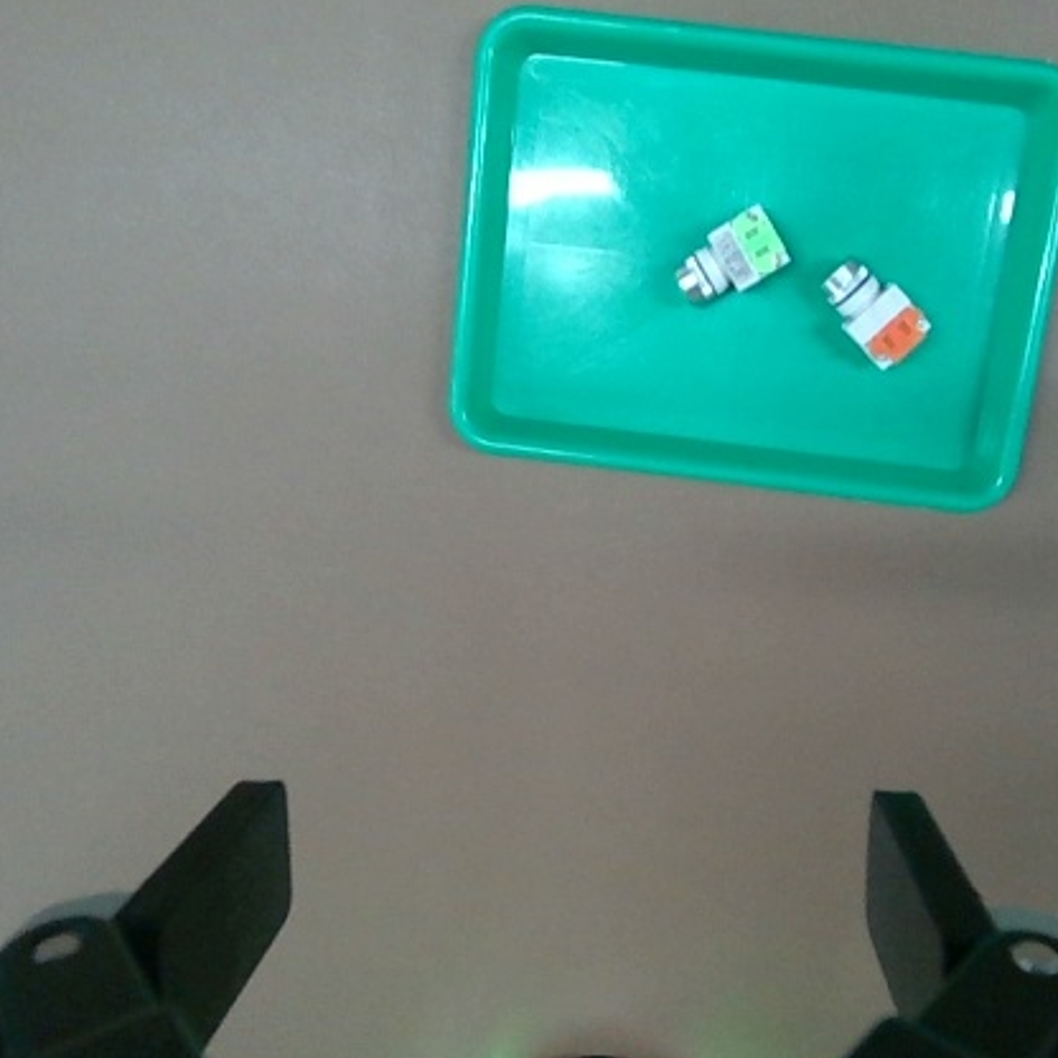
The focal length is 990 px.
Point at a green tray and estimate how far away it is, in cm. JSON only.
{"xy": [624, 133], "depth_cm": 57.2}
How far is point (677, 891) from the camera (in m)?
0.67
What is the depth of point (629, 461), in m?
0.59
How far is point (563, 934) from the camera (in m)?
0.68
